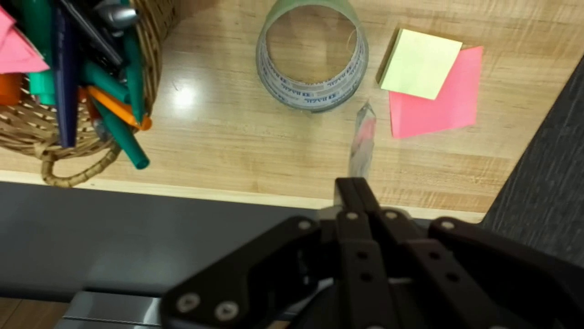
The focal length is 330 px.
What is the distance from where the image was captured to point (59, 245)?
2.072m

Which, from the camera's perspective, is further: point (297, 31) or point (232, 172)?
point (232, 172)

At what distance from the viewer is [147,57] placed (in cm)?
17.5

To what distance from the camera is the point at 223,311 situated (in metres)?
0.085

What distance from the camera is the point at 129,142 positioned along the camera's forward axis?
0.180 metres

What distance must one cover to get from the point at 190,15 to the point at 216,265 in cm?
24.1

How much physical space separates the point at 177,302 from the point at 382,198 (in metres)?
0.333

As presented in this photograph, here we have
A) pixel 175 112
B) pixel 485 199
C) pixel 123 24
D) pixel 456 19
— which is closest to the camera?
pixel 123 24

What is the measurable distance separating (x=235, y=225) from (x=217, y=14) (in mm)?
1684

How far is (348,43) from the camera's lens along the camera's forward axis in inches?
11.09

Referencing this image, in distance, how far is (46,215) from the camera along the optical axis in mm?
1903

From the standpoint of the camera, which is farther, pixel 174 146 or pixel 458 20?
pixel 174 146

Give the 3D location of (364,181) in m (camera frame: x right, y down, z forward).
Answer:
(0.035, 0.008, 0.162)

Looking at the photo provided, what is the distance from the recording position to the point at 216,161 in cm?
36.6

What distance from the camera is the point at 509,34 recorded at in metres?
0.271

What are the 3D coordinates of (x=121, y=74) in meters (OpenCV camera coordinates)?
(-0.090, -0.047, 0.176)

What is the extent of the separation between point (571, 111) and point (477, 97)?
1418 mm

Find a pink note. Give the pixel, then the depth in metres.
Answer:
[456,109], 0.312 metres
